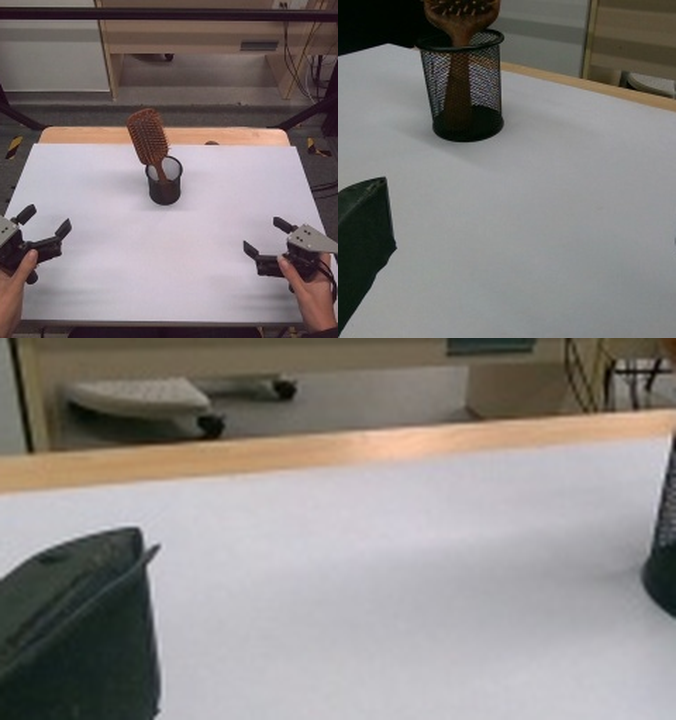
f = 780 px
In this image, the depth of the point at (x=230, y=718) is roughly eleven inches.
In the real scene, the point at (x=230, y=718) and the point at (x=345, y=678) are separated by two inches, point to point.
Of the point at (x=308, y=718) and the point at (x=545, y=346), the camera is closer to the point at (x=308, y=718).
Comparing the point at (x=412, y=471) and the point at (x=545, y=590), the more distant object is the point at (x=412, y=471).
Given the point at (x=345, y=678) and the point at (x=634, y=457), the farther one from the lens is the point at (x=634, y=457).
